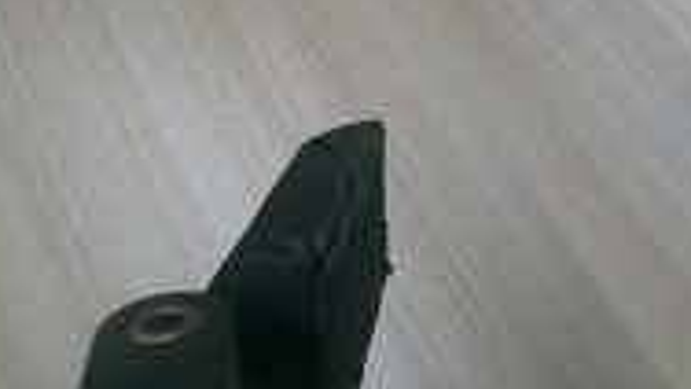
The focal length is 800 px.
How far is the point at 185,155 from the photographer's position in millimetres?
197

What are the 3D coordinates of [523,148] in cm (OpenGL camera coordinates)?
(4.0, 1.0, -17.5)

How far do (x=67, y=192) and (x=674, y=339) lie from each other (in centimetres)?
14.2

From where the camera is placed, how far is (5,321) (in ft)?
0.650

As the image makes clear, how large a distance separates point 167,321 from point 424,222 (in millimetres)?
111

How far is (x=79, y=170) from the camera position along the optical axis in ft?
0.668

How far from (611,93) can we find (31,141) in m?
0.140

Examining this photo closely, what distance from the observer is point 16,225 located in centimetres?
20.4

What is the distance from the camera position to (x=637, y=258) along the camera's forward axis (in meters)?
0.162

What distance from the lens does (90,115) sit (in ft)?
0.679

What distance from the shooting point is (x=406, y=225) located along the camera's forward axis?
0.582ft

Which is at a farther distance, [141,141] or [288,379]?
[141,141]

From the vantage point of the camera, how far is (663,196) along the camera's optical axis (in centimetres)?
16.3

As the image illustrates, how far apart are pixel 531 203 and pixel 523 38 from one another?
0.131ft

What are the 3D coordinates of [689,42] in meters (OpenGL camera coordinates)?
(0.078, 0.034, -0.170)

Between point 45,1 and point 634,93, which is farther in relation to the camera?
point 45,1

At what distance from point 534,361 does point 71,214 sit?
0.368ft

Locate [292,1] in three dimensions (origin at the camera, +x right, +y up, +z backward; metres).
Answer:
(-0.013, 0.048, -0.201)

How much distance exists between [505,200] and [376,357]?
4.3cm

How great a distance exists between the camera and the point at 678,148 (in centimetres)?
16.5

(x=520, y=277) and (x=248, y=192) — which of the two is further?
(x=248, y=192)

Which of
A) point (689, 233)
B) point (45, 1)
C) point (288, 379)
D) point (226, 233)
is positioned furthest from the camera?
point (45, 1)

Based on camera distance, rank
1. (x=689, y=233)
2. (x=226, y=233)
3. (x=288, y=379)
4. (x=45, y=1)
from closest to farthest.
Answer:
(x=288, y=379) → (x=689, y=233) → (x=226, y=233) → (x=45, y=1)
